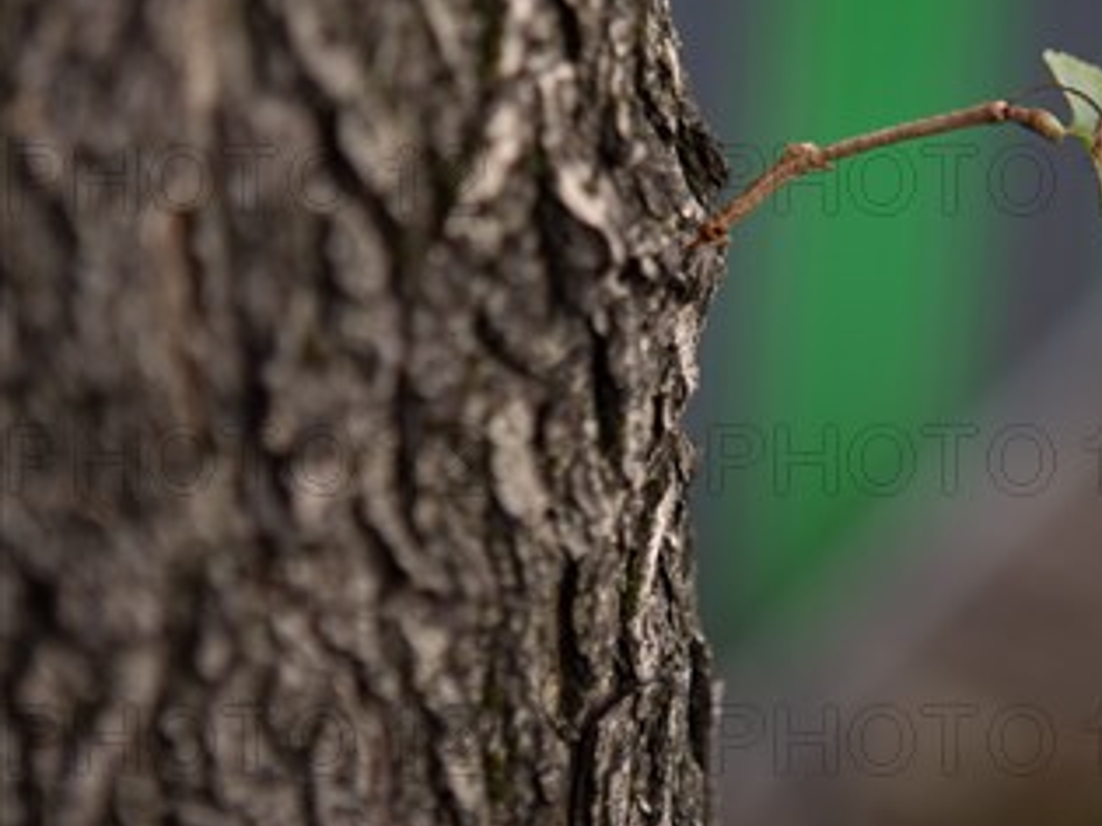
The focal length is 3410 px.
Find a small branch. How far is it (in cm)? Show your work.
Position in the image: (872, 141)
Opposite edges: (694, 236), (1051, 113)
Size in the image = √((1051 − 694)² + (236 − 113)²) = 378 px
Physical size ≈ 6.3 cm
Distance = focal length × physical size / size in the image = 3410 × 6.3 / 378 = 56.8 cm
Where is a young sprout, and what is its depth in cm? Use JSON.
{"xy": [1096, 120], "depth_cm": 56.9}
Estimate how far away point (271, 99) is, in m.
0.474
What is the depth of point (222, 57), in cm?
47.2
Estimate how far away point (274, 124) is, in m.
0.475
